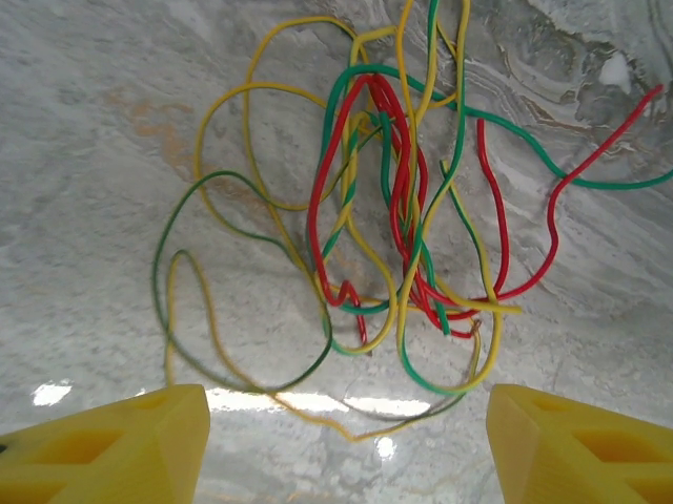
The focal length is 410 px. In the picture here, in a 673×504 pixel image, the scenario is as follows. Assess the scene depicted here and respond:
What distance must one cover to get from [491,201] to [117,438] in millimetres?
170

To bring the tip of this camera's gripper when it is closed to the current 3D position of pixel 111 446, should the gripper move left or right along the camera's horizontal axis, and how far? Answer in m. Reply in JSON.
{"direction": "left", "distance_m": 0.038}

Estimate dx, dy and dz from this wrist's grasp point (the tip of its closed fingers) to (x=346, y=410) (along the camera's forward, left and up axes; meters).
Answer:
(0.084, -0.001, -0.033)

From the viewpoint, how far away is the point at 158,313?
5.87 inches

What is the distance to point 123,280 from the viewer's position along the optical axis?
0.14 m

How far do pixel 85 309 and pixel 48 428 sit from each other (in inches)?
3.22

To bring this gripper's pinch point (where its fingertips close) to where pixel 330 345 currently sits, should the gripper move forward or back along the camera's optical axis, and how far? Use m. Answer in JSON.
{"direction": "forward", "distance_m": 0.077}

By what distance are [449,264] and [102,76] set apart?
0.15 metres

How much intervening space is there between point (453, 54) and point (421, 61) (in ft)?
0.05

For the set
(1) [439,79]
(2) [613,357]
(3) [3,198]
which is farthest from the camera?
(2) [613,357]

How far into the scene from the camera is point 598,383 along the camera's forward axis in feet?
0.73

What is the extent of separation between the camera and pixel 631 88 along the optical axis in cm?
20.9

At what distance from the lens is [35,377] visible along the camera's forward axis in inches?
5.47

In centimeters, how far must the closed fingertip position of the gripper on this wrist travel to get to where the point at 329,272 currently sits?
8.0

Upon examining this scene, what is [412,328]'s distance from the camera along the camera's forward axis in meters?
0.18

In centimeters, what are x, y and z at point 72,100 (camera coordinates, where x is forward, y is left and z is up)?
(13.4, 8.9, 5.0)

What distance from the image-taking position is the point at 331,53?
15.9 centimetres

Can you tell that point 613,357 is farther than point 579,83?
Yes

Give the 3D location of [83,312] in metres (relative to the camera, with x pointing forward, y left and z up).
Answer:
(0.141, 0.089, -0.021)

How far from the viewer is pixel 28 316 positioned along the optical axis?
0.448ft

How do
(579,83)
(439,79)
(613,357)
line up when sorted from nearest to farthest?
(439,79), (579,83), (613,357)

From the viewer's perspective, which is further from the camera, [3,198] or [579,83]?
[579,83]

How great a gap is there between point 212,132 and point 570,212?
0.17 metres

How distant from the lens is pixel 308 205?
0.531ft

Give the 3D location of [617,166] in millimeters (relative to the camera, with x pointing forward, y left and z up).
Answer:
(212, -143, 45)

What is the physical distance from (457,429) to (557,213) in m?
0.12

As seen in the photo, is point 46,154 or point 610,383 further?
point 610,383
